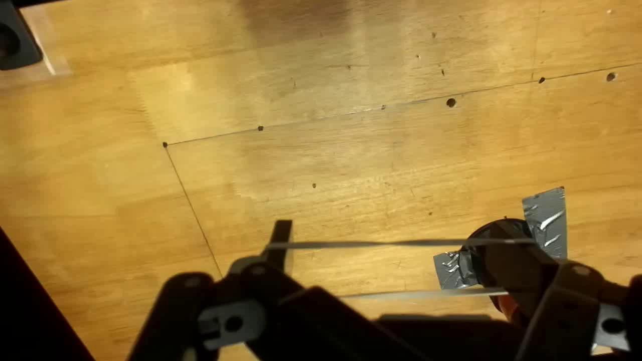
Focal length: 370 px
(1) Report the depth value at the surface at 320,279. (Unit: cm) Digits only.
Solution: 48
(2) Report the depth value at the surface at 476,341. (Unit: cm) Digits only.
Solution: 9
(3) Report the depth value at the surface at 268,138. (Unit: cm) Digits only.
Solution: 39
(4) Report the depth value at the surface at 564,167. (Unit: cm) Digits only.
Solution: 42
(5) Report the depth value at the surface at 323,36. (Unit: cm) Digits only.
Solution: 34
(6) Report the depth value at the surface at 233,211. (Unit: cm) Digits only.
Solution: 43
